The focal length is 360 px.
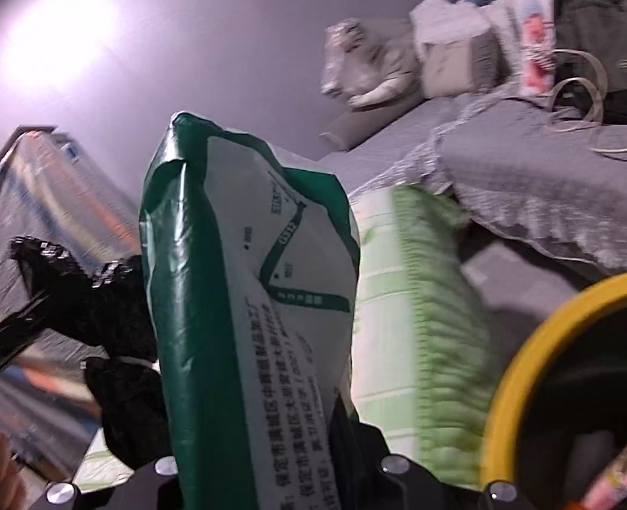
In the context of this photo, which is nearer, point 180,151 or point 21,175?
point 180,151

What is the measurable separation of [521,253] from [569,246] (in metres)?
0.435

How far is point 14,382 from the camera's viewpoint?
155.2 centimetres

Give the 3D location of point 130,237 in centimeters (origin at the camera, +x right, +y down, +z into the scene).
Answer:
(-84.8, -10.2, 155.0)

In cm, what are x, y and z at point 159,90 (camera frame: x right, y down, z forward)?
(-84.1, -97.5, 179.5)

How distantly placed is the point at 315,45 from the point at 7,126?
1989 mm

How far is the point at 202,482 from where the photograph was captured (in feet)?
0.205

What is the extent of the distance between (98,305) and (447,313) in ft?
1.032

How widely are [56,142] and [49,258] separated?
1.846 metres

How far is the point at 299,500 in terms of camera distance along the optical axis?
0.230 ft

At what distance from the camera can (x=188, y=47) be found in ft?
5.738

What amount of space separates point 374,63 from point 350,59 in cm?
14.5

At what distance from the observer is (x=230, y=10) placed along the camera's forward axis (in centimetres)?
172.1

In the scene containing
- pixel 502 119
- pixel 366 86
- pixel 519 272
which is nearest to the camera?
pixel 502 119

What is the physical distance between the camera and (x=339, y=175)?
1.509 metres

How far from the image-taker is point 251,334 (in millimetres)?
86

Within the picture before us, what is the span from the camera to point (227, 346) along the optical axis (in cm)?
8.1

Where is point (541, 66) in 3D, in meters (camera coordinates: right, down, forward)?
(0.700, -0.601, 0.838)

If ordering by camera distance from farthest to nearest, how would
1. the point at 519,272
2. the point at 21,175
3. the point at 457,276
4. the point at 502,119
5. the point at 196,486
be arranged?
the point at 21,175 → the point at 519,272 → the point at 502,119 → the point at 457,276 → the point at 196,486

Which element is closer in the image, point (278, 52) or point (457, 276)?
point (457, 276)

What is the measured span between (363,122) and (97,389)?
1825mm

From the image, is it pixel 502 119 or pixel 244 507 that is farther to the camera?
pixel 502 119

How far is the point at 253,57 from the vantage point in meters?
1.837
